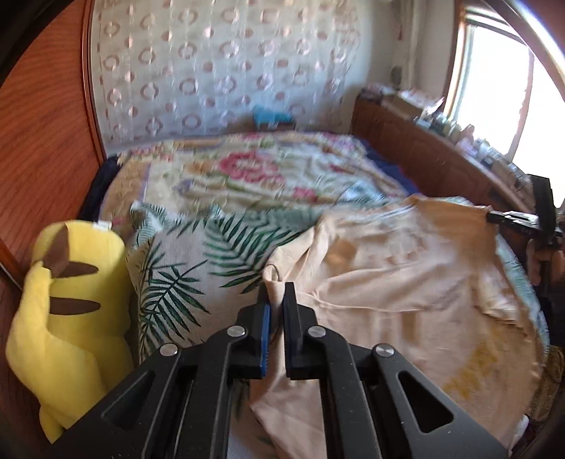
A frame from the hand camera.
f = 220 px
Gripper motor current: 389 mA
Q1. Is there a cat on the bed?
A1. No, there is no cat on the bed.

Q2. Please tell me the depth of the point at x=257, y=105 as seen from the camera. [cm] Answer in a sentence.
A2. The camera is separated from the point at x=257, y=105 by 149.3 cm.

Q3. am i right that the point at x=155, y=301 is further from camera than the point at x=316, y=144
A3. No

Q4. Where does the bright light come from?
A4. It comes from the window at the upper right.

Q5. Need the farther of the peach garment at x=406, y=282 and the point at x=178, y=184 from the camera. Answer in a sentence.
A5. Between the peach garment at x=406, y=282 and the point at x=178, y=184, the greater distance from the camera belongs to the point at x=178, y=184.

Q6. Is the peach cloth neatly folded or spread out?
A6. Spread out and rumpled

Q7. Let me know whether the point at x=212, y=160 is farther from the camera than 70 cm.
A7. Yes

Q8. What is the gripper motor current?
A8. The gripper motor current is 389 mA.

